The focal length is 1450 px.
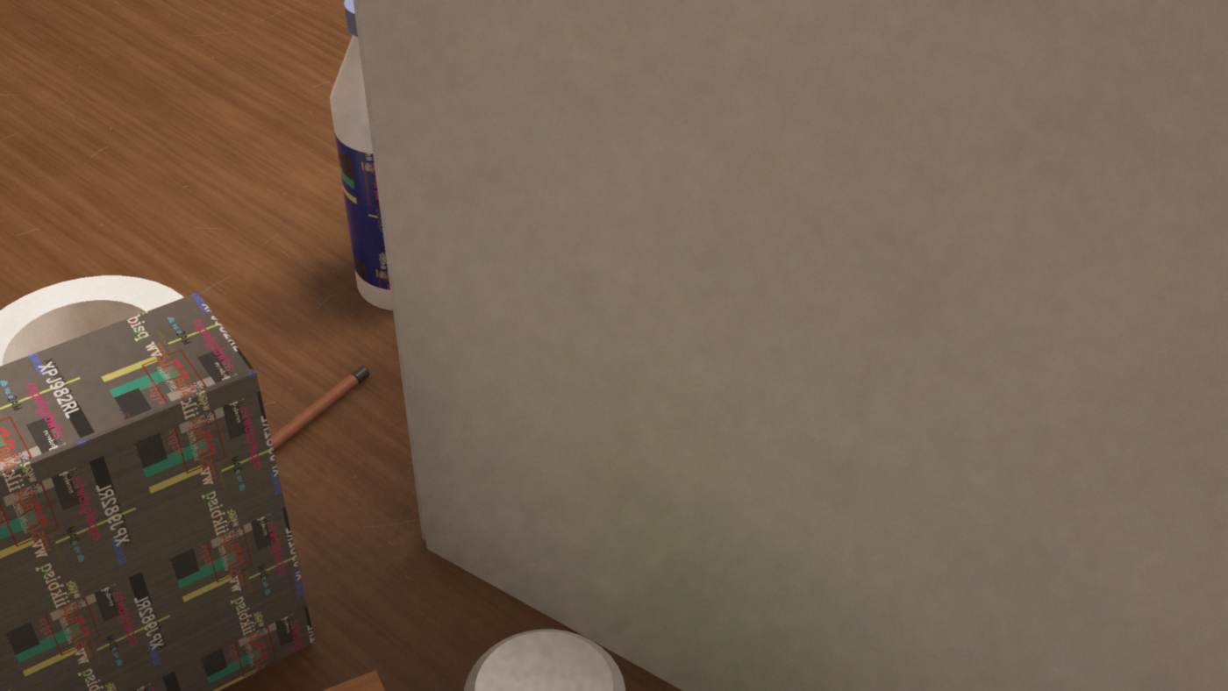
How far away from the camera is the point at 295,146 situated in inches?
37.18

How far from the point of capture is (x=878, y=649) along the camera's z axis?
1.758 feet

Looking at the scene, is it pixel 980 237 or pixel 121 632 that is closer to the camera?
pixel 980 237

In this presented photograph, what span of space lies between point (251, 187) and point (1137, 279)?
645mm

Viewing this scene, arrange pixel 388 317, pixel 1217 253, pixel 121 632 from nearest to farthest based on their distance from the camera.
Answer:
pixel 1217 253 < pixel 121 632 < pixel 388 317

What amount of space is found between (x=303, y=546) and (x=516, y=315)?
0.21 m

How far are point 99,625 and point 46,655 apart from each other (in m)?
0.02

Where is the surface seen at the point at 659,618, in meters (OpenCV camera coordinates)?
(0.019, 0.114, 0.608)

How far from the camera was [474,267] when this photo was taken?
546 mm

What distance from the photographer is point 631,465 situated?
55.9 cm

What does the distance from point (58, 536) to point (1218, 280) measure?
39.9 centimetres

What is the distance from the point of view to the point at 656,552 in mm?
583

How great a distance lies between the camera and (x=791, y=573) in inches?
21.26

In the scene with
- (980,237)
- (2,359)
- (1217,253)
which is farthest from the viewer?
(2,359)

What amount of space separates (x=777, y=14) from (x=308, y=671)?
377 mm

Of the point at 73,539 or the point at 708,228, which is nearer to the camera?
the point at 708,228

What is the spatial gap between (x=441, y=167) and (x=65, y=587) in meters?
0.21

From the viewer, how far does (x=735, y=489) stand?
0.53 metres

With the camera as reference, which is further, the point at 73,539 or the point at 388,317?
the point at 388,317

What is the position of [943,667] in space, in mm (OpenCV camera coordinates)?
(118, 115, 520)

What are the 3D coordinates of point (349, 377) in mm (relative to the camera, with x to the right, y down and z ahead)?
(-140, 17, 768)

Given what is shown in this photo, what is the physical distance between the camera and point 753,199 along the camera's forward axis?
446 mm

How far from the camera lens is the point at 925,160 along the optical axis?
402 mm
